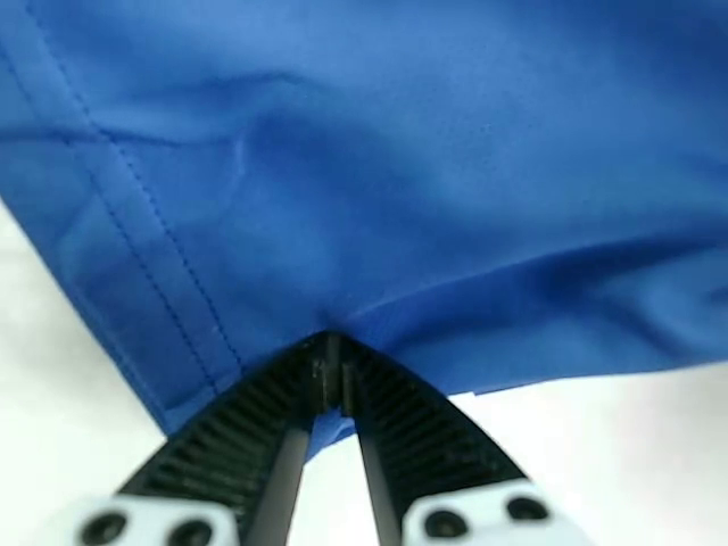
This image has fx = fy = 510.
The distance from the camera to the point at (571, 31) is 9cm.
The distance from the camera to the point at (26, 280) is 11cm.
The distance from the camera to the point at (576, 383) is 12cm.
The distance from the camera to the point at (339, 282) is 11cm.
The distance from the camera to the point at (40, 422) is 13cm.
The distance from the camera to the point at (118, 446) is 13cm.
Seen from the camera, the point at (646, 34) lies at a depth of 10cm.
